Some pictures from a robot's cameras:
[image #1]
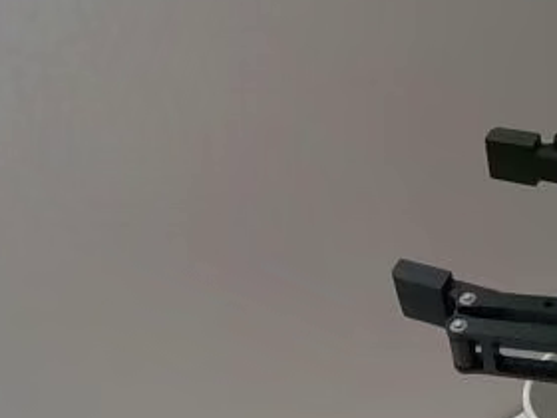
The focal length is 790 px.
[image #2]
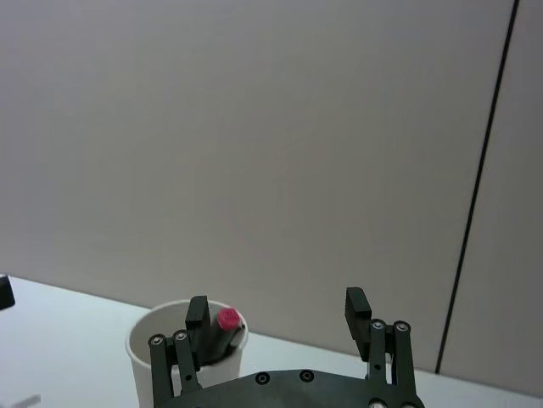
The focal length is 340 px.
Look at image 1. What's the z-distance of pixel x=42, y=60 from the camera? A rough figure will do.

Estimated at 333 mm.

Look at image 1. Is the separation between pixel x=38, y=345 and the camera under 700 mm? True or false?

true

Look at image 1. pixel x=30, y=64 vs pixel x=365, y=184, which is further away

The more distant is pixel x=365, y=184.

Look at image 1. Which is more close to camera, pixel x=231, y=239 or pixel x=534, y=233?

Pixel x=231, y=239 is in front.

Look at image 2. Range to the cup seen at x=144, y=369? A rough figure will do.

Around 207 mm.

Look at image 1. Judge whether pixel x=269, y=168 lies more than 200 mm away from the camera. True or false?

true

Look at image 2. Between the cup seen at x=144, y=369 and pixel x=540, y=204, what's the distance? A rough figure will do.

Estimated: 349 mm.

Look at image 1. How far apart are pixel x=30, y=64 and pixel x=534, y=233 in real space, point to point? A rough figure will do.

Somewhere around 281 mm.

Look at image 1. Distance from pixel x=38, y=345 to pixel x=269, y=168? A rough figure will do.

Around 129 mm.

